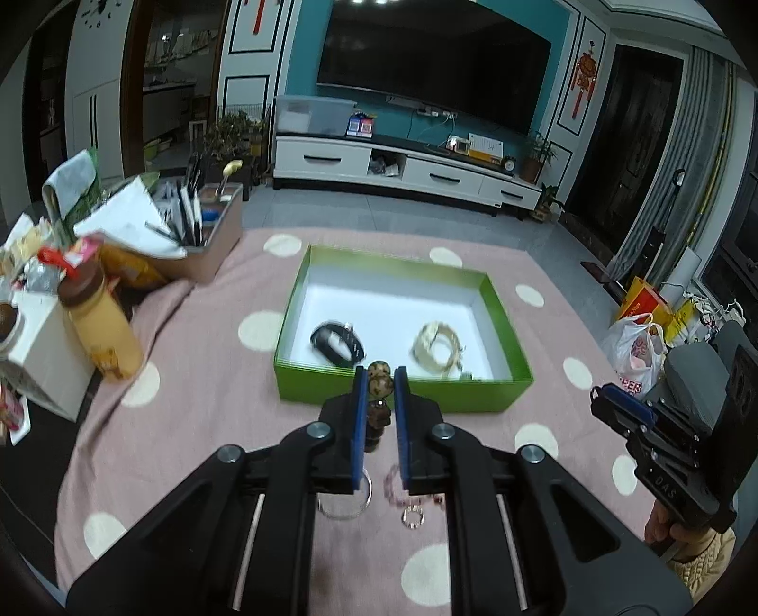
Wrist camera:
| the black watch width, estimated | 6 cm |
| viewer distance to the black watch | 33 cm |
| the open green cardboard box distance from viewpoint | 29 cm |
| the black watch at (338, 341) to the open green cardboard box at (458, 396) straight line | 15 cm |
